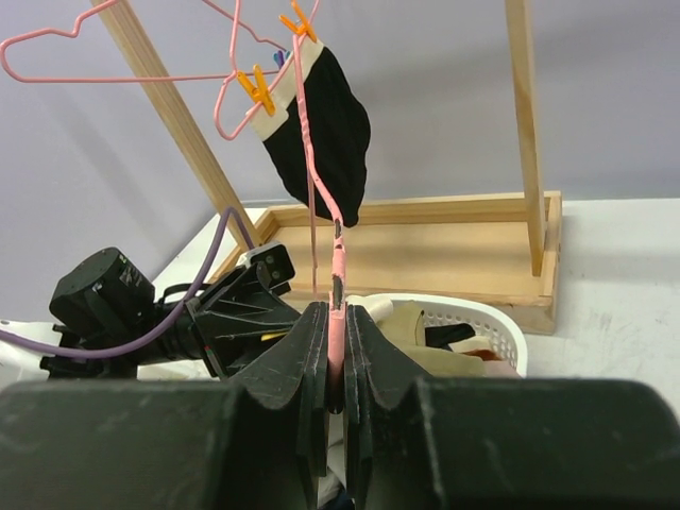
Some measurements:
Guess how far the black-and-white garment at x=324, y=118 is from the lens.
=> The camera sees the black-and-white garment at x=324, y=118 at a depth of 23.4 in.
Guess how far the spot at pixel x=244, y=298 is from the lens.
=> The camera sees the spot at pixel x=244, y=298 at a depth of 13.9 in.
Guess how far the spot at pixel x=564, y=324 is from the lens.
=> The camera sees the spot at pixel x=564, y=324 at a depth of 20.2 in.
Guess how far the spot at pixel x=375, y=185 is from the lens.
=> The camera sees the spot at pixel x=375, y=185 at a depth of 35.2 in.
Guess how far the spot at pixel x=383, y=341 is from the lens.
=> The camera sees the spot at pixel x=383, y=341 at a depth of 4.0 in.
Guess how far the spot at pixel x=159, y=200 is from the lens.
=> The camera sees the spot at pixel x=159, y=200 at a depth of 38.4 in.
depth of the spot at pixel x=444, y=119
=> From where the picture was taken, the spot at pixel x=444, y=119 is about 28.7 in away.
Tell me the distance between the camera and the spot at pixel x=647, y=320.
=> The scene depth at the spot at pixel x=647, y=320 is 18.9 in.
